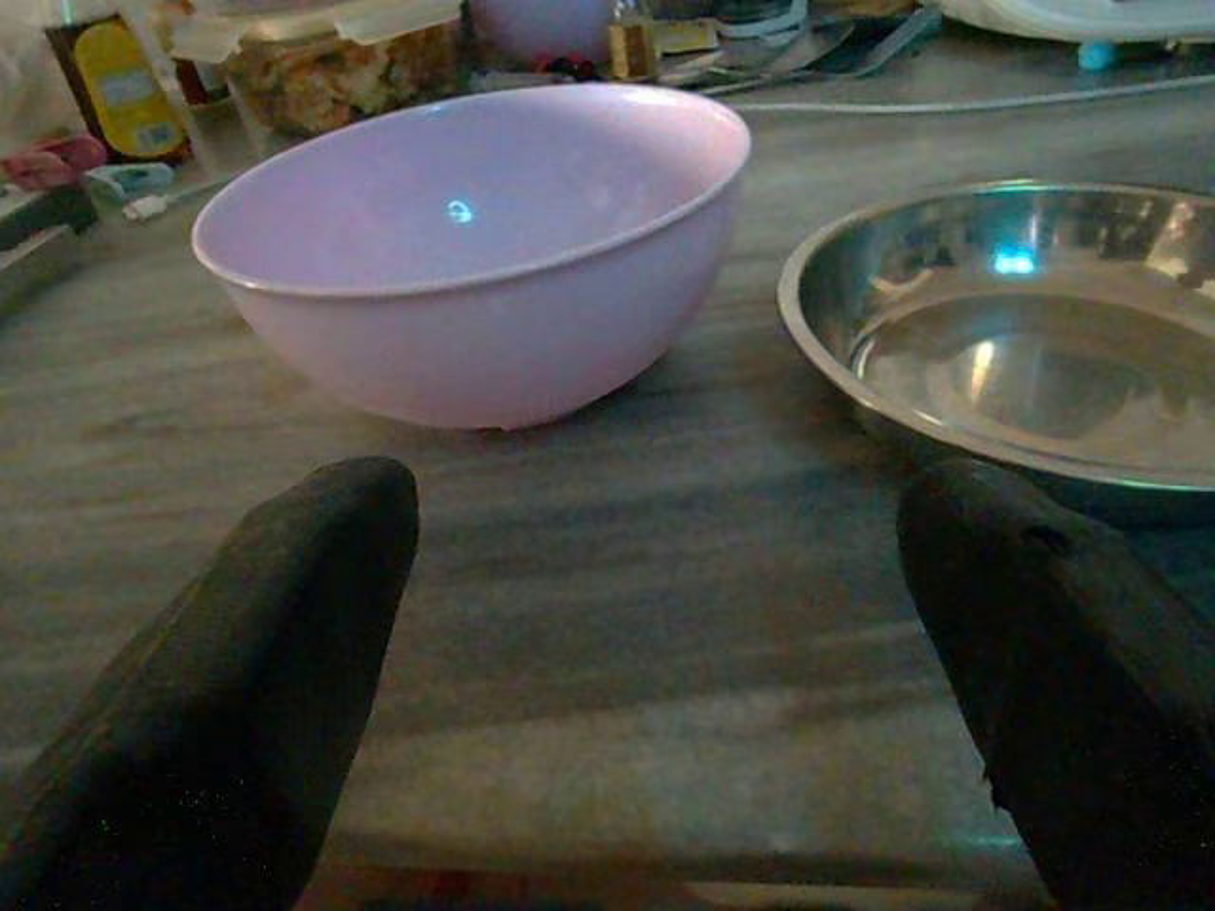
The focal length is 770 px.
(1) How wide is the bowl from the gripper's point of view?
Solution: 11.6 centimetres
